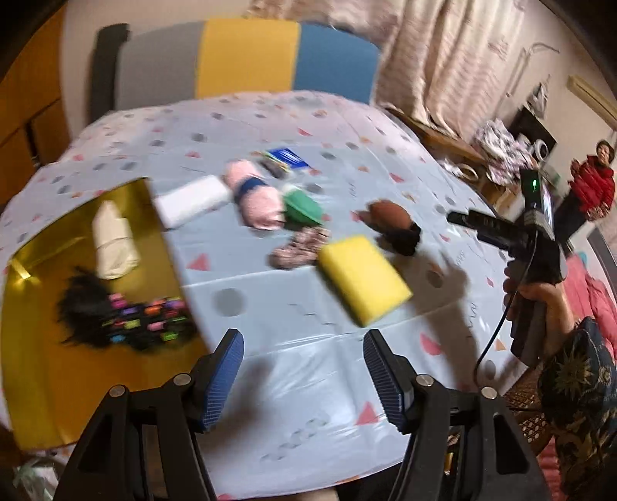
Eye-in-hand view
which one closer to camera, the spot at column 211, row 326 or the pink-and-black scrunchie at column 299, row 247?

spot at column 211, row 326

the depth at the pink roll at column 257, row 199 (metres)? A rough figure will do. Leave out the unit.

0.28

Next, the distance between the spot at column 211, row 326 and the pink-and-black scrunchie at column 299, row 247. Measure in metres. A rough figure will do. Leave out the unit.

0.13

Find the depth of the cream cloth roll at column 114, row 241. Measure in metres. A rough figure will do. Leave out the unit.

0.21

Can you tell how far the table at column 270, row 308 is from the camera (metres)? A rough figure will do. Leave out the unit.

0.24

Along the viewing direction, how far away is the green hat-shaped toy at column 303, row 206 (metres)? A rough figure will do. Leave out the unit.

0.29

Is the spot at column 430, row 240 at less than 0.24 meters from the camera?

No.

